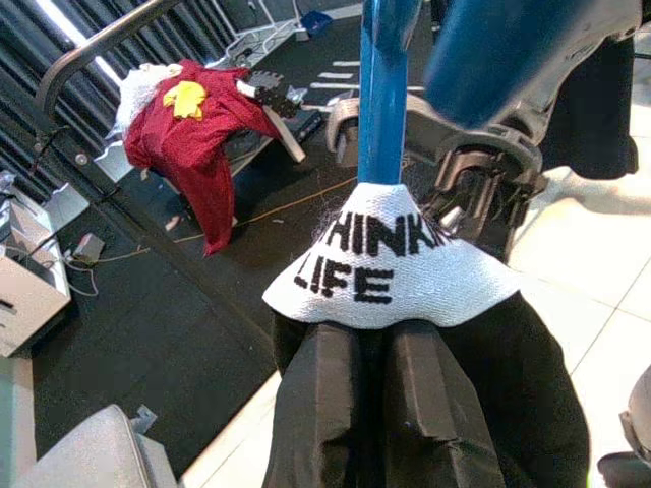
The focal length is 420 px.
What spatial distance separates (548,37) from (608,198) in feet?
3.81

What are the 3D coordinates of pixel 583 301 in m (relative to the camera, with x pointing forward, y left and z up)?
(0.905, -0.557, -0.126)

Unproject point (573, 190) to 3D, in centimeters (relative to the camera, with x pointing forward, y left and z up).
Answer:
(110.0, -65.0, 14.3)

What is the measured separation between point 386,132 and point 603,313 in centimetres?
97.9

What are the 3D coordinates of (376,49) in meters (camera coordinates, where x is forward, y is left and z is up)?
(0.084, -0.010, 0.040)

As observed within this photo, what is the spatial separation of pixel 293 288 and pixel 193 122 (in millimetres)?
1513

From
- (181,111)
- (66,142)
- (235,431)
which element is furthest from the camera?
(181,111)

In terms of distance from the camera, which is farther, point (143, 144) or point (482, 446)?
point (143, 144)

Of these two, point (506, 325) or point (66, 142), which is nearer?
point (506, 325)

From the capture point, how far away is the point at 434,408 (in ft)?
0.21

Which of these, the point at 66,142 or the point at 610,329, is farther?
the point at 610,329

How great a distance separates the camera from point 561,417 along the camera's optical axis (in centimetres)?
9.8

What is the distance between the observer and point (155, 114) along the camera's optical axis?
5.282 feet

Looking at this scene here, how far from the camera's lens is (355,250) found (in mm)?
85

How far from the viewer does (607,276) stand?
91.2cm

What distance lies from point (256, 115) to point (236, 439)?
1.03 metres

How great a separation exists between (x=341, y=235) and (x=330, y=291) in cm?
1.2

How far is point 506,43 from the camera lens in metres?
0.08

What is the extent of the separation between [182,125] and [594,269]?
1.32 metres

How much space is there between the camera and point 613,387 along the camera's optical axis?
0.79m

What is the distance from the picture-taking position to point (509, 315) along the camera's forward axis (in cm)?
9.2

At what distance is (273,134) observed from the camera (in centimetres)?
149.6

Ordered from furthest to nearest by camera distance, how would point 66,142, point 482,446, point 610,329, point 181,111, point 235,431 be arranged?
1. point 181,111
2. point 235,431
3. point 610,329
4. point 66,142
5. point 482,446
